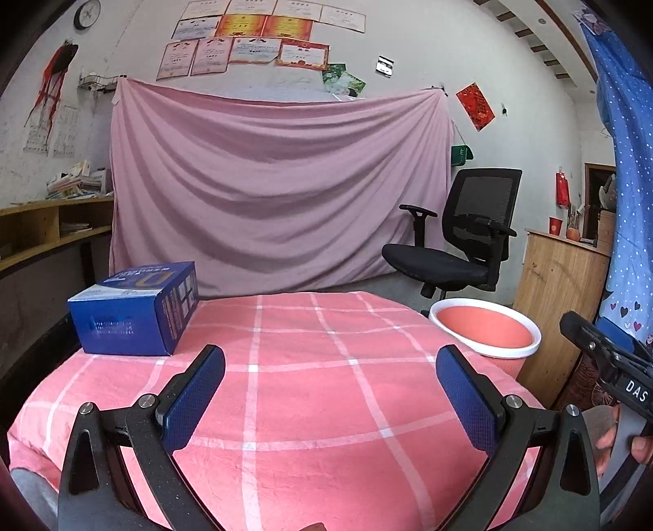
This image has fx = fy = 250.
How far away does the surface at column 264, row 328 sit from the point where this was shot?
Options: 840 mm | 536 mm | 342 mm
342 mm
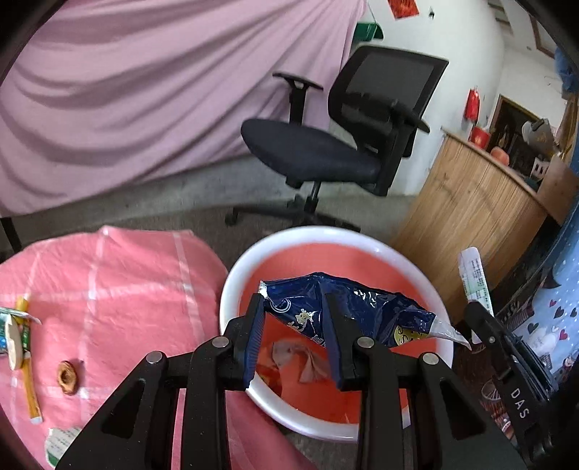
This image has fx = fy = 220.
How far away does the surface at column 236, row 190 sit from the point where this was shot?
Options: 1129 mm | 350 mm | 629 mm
1129 mm
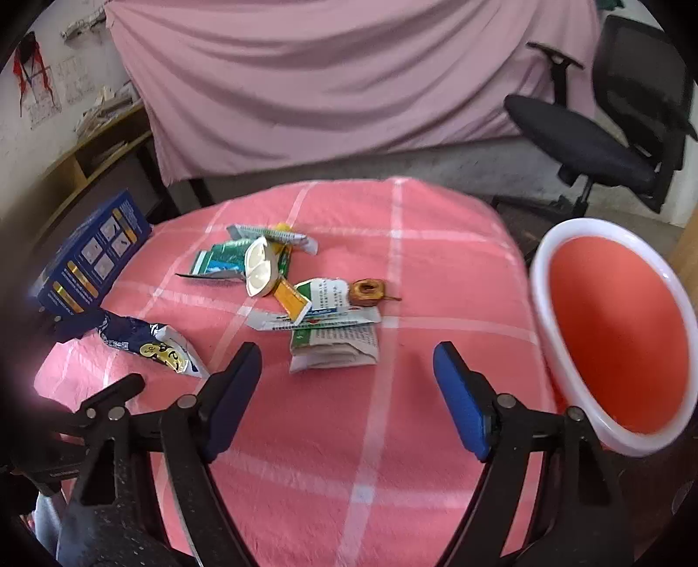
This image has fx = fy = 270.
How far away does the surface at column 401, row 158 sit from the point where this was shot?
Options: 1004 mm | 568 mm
1004 mm
